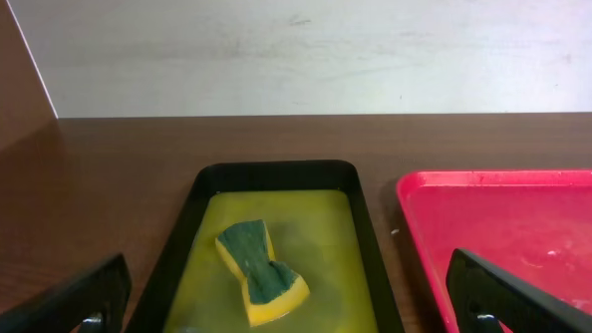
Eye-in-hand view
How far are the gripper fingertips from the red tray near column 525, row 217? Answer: 14.3 in
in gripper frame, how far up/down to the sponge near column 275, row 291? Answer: 5.3 in down
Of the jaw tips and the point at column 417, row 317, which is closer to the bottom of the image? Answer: the point at column 417, row 317
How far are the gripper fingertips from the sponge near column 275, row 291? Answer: 6.9 in
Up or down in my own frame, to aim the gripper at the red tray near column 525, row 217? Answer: down
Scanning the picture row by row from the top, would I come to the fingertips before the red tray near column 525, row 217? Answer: no
